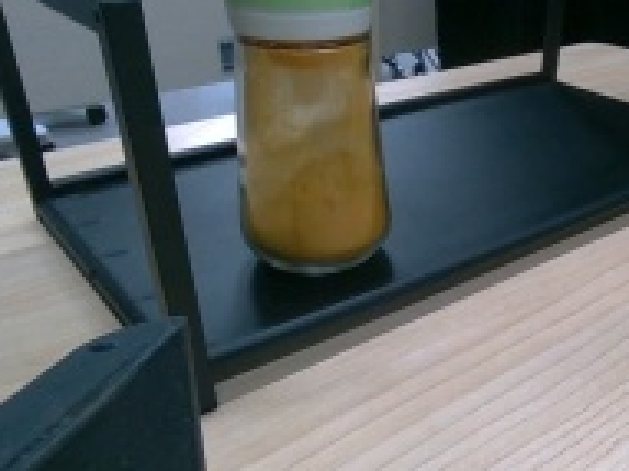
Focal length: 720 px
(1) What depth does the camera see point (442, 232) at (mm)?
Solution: 366
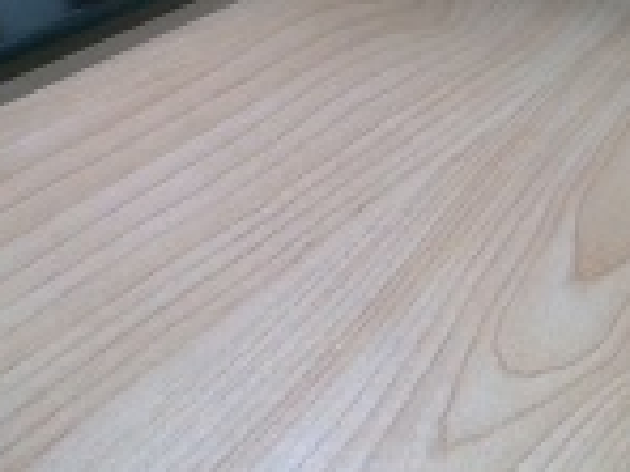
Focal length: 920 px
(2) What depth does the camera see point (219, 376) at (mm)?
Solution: 215
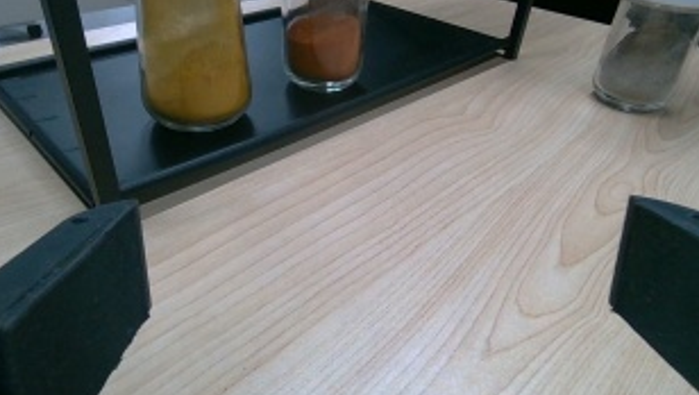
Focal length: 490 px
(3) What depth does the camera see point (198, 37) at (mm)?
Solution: 270
